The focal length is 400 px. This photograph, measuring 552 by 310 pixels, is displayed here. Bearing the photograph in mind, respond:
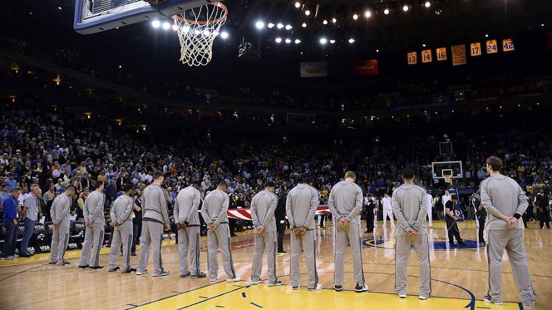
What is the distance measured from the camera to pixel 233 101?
39031mm

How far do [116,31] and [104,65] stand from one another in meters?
3.19

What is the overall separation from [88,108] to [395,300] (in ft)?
91.6

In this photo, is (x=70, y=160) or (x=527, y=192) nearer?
(x=70, y=160)

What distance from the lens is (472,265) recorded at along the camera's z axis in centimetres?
922

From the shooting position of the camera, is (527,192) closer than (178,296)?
No

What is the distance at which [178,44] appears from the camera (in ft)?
114

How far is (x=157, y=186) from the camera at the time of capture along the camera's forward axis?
354 inches

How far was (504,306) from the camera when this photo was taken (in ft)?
18.9

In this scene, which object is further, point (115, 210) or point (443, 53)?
point (443, 53)

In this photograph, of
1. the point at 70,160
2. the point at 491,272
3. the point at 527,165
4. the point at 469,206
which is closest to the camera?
the point at 491,272

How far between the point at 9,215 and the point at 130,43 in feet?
84.9

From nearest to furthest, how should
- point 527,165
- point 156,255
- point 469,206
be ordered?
1. point 156,255
2. point 469,206
3. point 527,165

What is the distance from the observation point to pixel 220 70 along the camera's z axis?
39969mm

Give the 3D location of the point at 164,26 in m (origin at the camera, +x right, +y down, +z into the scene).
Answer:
(-5.27, -6.09, 19.11)

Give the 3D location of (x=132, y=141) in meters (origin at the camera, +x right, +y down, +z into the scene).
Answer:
(-10.12, -0.94, 28.45)

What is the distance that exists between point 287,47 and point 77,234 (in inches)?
1093

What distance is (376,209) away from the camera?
2155 centimetres

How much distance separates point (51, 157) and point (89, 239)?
31.1ft

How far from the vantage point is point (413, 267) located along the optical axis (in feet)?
29.8

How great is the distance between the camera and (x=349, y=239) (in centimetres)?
724

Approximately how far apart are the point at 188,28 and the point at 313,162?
26.6 metres

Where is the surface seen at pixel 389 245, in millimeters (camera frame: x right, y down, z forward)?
(3736, 2990, 13320)
